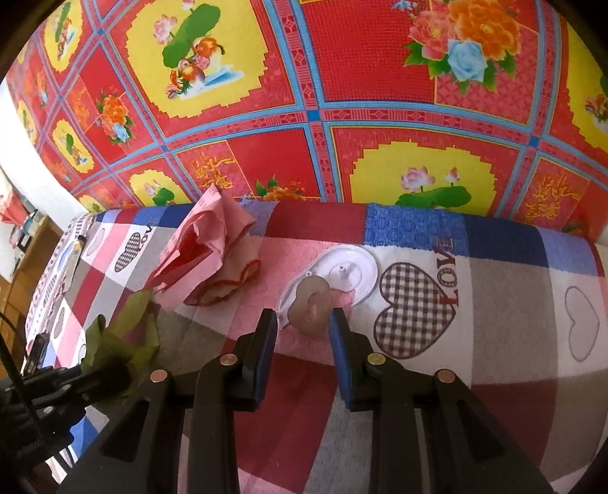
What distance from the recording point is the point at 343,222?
165 mm

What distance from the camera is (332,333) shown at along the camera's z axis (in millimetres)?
106

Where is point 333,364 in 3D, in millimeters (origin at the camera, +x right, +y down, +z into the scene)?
(15, 58, 114)

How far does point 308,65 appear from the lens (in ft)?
0.32

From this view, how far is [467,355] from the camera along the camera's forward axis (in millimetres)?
94

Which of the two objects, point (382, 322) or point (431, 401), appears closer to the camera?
point (431, 401)

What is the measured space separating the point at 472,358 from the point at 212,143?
0.761 feet

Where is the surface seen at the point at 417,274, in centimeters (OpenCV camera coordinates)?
(6.7, 1.1, 12.9)

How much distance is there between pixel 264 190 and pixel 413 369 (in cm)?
17.8

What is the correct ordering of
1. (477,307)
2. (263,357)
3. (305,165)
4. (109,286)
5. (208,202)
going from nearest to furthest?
1. (263,357)
2. (477,307)
3. (208,202)
4. (305,165)
5. (109,286)

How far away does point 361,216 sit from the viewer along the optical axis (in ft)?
0.54

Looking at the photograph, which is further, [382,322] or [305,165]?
[305,165]

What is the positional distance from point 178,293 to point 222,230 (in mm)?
43

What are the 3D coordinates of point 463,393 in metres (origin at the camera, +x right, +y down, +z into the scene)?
(0.054, 0.047, 0.055)

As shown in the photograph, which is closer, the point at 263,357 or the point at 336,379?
the point at 263,357

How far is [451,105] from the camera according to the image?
0.09 metres

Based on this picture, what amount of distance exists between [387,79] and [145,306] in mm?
237

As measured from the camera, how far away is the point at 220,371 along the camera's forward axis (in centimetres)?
6.9

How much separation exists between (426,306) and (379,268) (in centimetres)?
3.7

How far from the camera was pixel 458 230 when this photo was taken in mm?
136

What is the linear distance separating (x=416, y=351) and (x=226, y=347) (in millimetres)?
112

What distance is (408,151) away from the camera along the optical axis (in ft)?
0.42

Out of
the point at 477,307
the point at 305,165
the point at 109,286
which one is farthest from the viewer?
the point at 109,286
